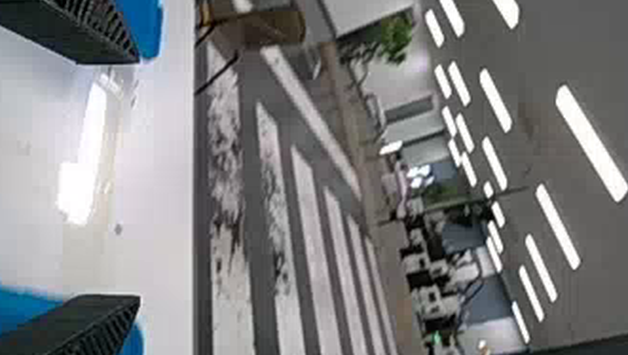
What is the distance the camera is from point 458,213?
711.1 cm

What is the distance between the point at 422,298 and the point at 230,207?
5.66m

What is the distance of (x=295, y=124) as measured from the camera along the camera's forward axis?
4404 millimetres

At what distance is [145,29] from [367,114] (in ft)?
23.76

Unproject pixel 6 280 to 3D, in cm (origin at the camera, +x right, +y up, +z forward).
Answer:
(-24.7, -8.3, 31.4)

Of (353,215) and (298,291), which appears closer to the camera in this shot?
(298,291)

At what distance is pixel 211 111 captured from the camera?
2.60 m

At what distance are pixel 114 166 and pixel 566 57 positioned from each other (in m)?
4.38

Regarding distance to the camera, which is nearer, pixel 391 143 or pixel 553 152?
pixel 553 152

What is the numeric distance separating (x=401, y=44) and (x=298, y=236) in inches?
198.95

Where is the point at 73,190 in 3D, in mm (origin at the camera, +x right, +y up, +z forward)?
(-247, -14, 404)

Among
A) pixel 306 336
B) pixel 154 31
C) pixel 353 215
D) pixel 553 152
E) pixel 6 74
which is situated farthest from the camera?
pixel 353 215

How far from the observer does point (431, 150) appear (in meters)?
7.45

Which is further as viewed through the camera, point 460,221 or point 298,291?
point 460,221

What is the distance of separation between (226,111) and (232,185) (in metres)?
0.59

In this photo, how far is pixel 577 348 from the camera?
51.80 inches

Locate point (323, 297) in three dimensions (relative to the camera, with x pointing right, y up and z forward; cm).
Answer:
(7.3, -100.9, 348.9)

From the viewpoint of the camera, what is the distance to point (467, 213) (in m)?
7.06

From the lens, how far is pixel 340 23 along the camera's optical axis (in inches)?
289.89

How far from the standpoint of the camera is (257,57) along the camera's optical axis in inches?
153.12

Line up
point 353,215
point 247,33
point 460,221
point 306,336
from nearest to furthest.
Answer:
point 247,33, point 306,336, point 353,215, point 460,221

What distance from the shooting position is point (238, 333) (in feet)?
6.80

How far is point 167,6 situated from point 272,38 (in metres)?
1.43
